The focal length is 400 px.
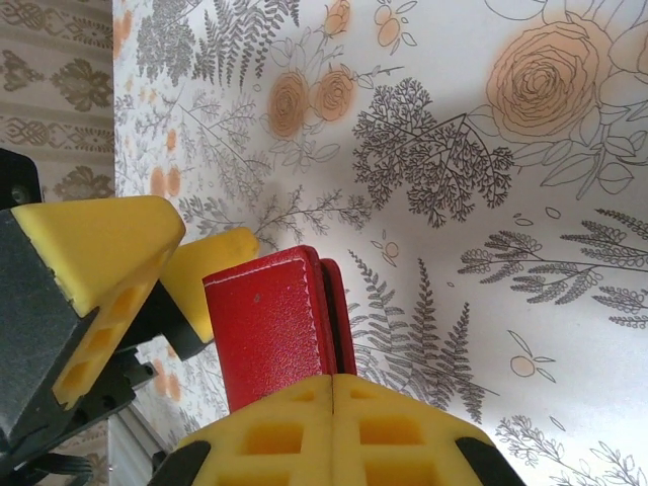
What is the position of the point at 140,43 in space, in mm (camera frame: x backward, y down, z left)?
(-416, -212, 199)

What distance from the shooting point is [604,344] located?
5.04 inches

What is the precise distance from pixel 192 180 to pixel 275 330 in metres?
0.261

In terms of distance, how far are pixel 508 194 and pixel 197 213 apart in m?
0.259

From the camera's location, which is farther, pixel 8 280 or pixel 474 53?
pixel 474 53

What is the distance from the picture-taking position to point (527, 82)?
141mm

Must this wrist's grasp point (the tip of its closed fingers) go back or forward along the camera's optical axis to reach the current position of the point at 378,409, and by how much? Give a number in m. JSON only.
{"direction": "back", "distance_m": 0.021}

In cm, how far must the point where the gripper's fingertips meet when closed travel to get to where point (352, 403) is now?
2.0

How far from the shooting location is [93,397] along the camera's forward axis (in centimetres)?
15.2

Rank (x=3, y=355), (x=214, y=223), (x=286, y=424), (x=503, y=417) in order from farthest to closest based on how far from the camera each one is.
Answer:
(x=214, y=223) > (x=503, y=417) > (x=3, y=355) > (x=286, y=424)

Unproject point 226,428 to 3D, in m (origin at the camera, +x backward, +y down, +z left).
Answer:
(-0.067, 0.032, 0.017)

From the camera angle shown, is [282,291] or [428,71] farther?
[428,71]

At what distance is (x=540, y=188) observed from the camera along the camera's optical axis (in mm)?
140

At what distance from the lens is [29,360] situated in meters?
0.098

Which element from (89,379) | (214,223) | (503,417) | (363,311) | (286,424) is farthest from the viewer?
(214,223)

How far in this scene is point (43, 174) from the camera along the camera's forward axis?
1.660ft

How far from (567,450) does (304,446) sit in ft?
0.404

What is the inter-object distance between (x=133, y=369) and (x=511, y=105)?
21.1 centimetres

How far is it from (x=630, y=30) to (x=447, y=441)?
0.440ft

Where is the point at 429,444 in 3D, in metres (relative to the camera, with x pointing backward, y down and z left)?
(-0.062, 0.032, -0.016)

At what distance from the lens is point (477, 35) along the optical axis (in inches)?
6.06

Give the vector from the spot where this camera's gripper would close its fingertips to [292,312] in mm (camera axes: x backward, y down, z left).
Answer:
(-15, -17, 11)

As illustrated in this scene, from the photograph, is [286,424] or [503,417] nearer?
[286,424]

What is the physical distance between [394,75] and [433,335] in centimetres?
12.0

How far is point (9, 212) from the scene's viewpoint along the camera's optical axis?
101mm

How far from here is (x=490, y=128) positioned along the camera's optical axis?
15.2cm

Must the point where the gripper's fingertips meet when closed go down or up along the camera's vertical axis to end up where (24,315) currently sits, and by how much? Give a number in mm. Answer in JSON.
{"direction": "up", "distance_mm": 17}
